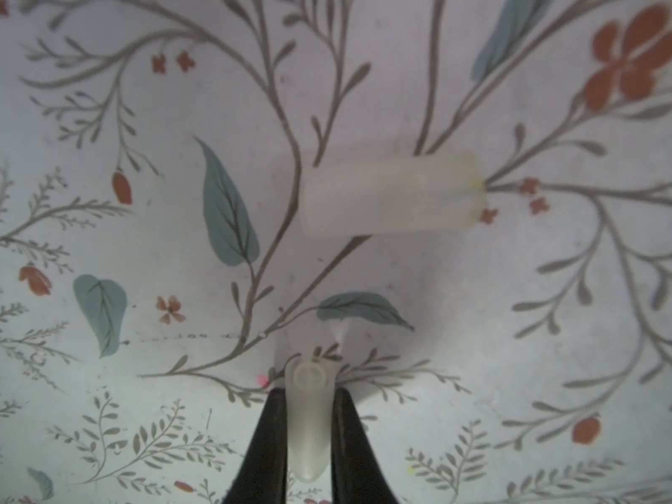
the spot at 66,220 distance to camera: 0.079 m
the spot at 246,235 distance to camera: 0.077 m
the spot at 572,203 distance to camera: 0.070 m
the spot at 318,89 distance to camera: 0.063 m
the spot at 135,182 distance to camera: 0.073 m
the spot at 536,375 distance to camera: 0.089 m
